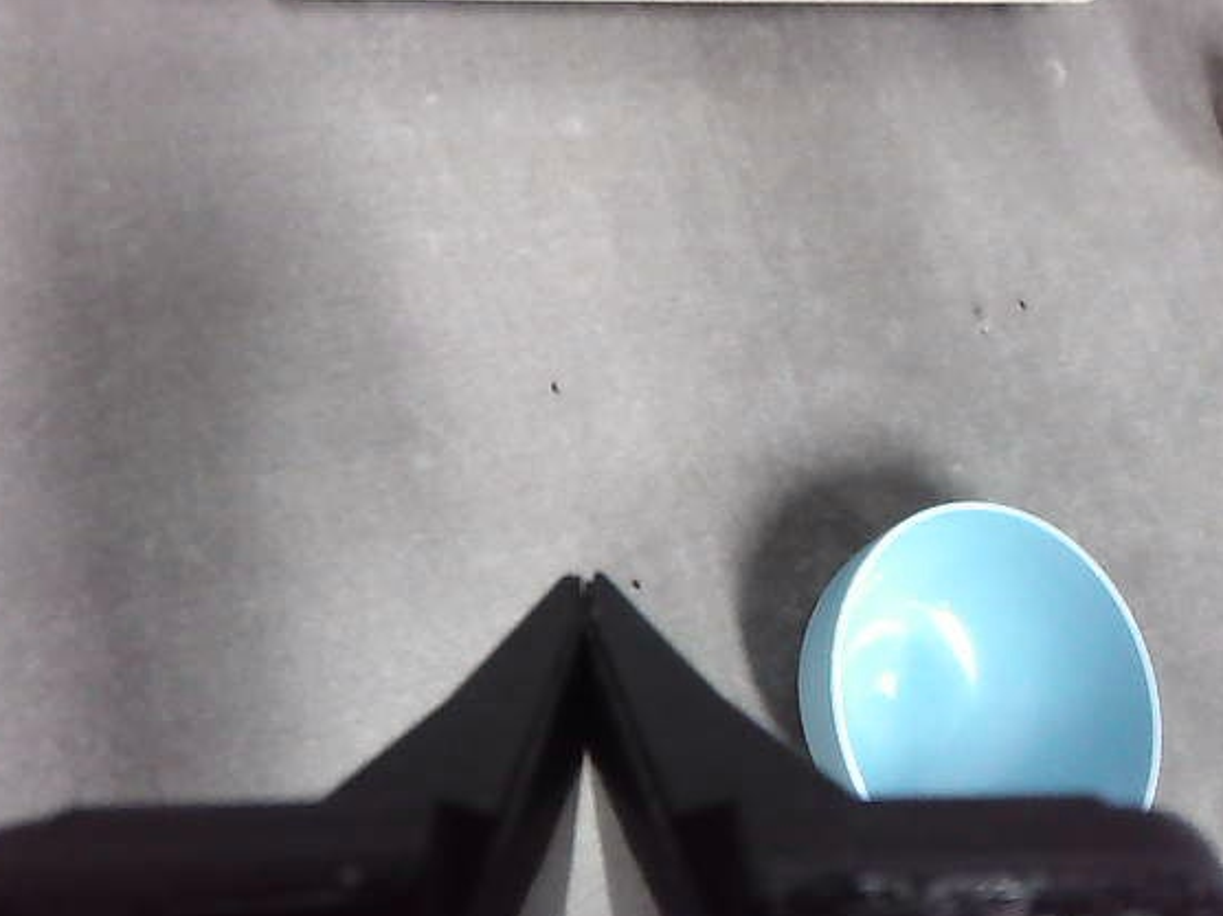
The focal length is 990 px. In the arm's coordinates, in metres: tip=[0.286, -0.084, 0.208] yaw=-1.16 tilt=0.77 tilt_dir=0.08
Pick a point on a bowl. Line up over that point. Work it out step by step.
Bowl: at (982, 655)
Going straight down, the gripper lands at: (393, 728)
Error right in the image ~ 0.211 m
Error up in the image ~ 0.027 m
Image right, in the arm's axes = (cos(yaw), sin(yaw)) = (cos(-1.16), sin(-1.16)) = (0.399, -0.917)
Image up, in the arm's axes = (-sin(yaw), cos(yaw)) = (0.917, 0.399)
Move = error right * image right + error up * image up = 0.211 * (0.399, -0.917) + 0.027 * (0.917, 0.399) = (0.109, -0.183) m
Target = tip + move = (0.286, -0.084) + (0.109, -0.183) = (0.395, -0.267) m
Distance to move = sqrt(0.109**2 + (-0.183)**2) = 0.213 m
Lined up before the move (within 0.02 m)? 0.213 >= 0.02, so no
